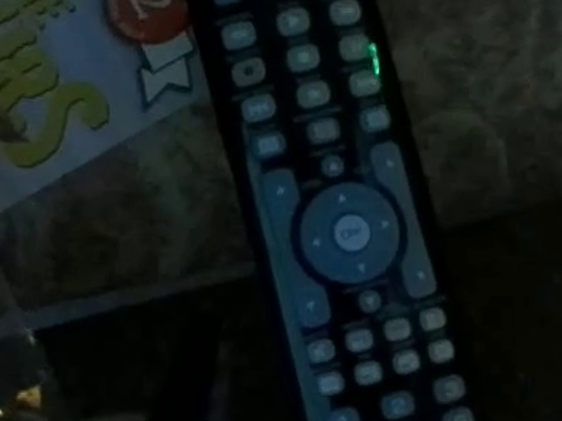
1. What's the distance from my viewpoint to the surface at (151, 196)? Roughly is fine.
333mm.
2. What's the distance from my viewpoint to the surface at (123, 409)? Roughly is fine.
311mm.
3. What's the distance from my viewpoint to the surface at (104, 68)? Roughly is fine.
306mm.
